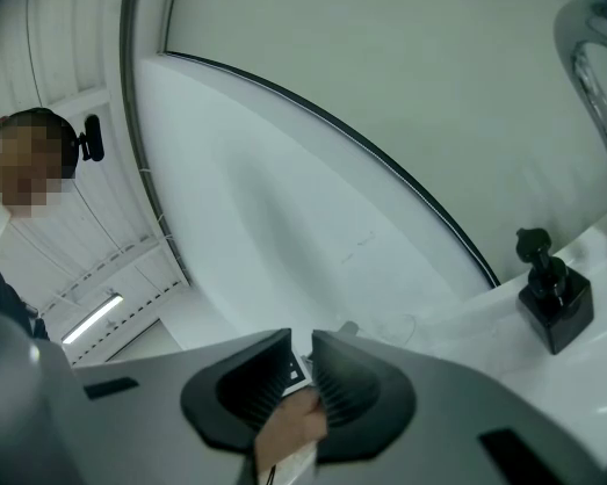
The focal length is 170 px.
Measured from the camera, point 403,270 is 281 mm away.
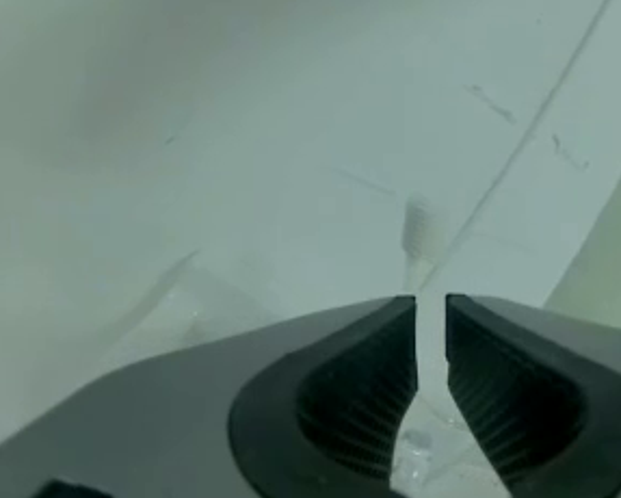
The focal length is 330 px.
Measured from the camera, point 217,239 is 231 mm away.
